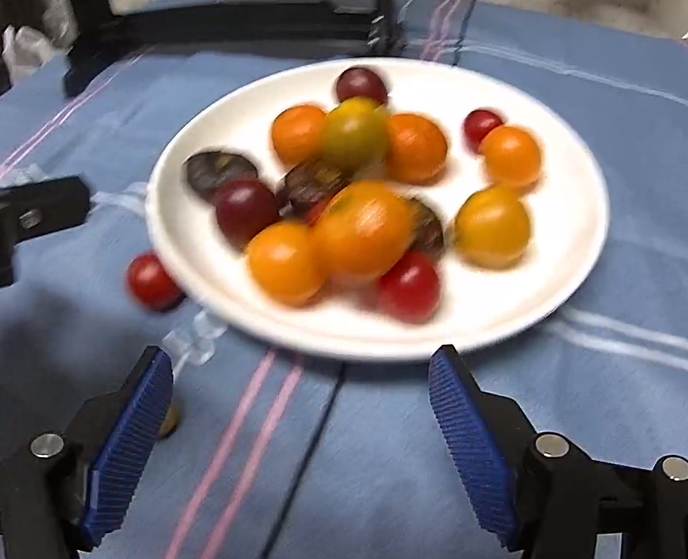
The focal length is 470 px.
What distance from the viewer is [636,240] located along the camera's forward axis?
0.794 feet

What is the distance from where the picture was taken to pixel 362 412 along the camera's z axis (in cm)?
18.8

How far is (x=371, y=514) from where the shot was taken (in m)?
0.16

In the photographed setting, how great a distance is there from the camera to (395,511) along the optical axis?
159 mm

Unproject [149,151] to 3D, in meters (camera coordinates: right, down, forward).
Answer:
(-0.151, -0.098, 0.329)

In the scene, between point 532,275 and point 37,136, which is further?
point 37,136

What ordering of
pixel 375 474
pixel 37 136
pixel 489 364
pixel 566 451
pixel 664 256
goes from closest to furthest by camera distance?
pixel 566 451, pixel 375 474, pixel 489 364, pixel 664 256, pixel 37 136

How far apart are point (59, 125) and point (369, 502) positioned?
417 mm

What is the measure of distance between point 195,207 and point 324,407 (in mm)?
138

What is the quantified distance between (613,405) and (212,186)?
233 millimetres

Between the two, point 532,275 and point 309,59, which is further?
point 309,59

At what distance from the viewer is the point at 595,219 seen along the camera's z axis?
21.3cm

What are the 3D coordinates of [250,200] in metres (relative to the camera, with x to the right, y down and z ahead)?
(-0.044, -0.038, 0.217)

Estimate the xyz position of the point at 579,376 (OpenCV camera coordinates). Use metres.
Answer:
(0.108, 0.046, 0.190)

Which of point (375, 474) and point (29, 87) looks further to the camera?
point (29, 87)

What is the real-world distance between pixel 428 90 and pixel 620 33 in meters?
0.37

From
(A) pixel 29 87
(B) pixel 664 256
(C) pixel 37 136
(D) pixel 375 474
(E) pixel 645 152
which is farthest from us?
(A) pixel 29 87

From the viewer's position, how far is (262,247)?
201 millimetres

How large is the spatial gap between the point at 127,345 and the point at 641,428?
245 mm

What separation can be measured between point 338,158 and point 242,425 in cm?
14.3

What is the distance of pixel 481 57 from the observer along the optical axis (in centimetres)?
40.7

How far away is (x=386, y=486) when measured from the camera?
0.17 m

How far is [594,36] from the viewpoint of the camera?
44.5 centimetres
